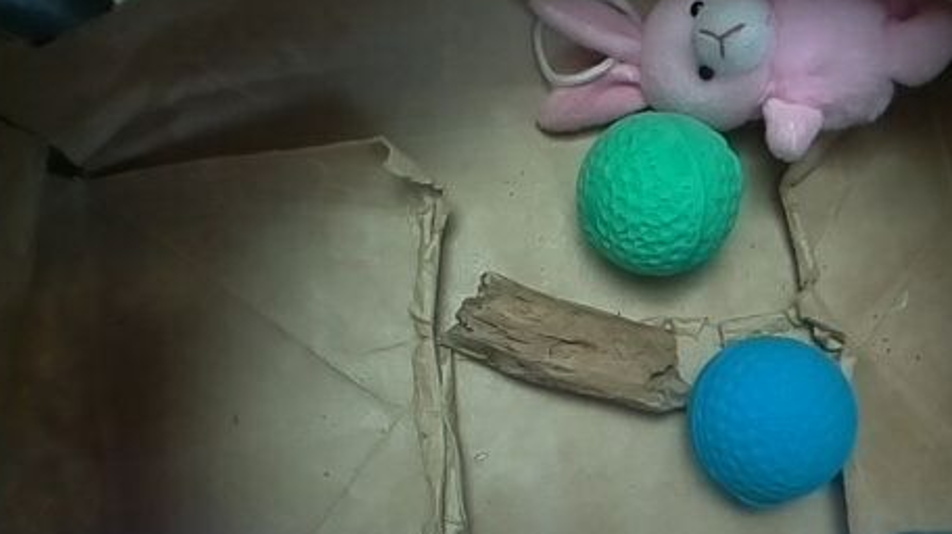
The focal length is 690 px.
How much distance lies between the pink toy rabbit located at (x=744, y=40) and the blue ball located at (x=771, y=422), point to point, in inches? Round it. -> ~3 inches.
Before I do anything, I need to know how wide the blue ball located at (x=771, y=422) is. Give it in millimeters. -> ~39 millimeters.
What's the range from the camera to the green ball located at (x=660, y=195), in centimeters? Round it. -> ~15 centimeters.
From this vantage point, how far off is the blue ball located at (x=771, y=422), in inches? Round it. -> ~6 inches.
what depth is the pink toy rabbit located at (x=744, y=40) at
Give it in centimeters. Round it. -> ~15 centimeters.
